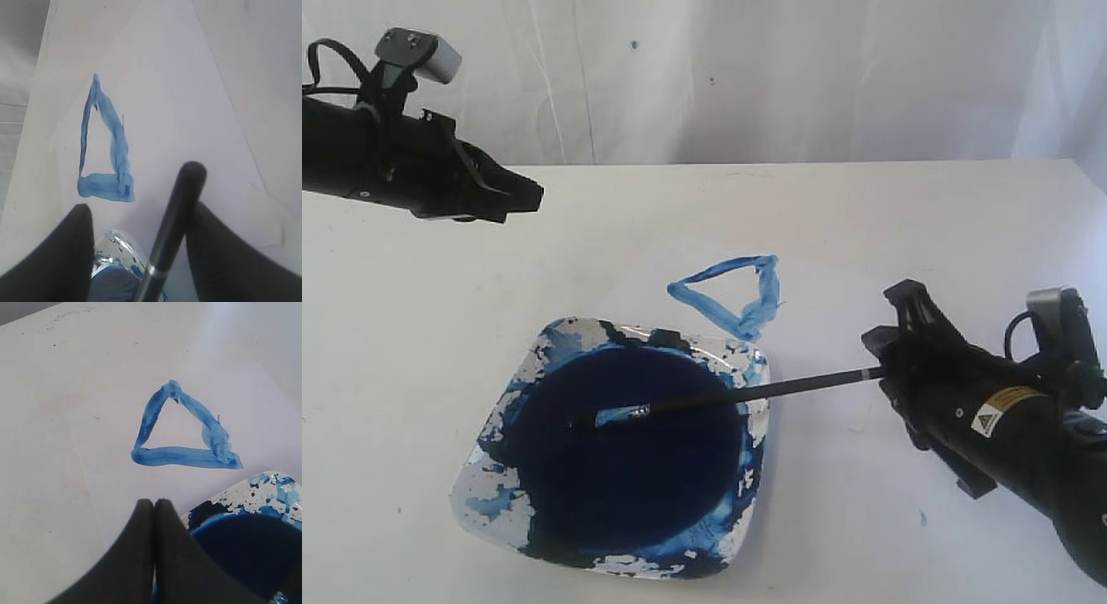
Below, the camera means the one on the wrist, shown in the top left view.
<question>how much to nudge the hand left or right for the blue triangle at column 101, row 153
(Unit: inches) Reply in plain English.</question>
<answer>Taken left-right from the claw, the blue triangle at column 101, row 153 is located 1.2 in left.</answer>
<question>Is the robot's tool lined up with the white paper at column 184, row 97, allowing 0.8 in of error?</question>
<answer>No</answer>
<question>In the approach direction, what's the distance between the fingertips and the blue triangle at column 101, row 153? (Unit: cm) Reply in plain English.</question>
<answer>Projected onto the approach axis, the distance from the fingertips to the blue triangle at column 101, row 153 comes to 21.0 cm.</answer>
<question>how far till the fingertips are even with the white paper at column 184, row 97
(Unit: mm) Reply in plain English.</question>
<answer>The forward distance from the fingertips along the tool axis to the white paper at column 184, row 97 is 121 mm.</answer>
